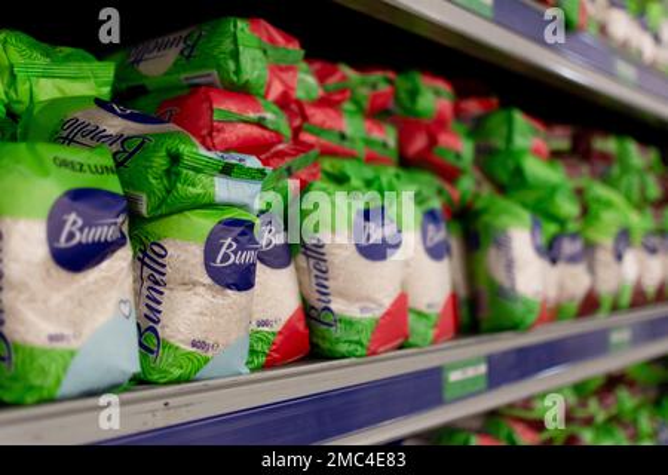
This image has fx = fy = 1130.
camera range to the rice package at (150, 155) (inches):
34.2
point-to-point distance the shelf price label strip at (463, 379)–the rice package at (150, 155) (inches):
17.5
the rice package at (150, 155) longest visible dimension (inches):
7.3
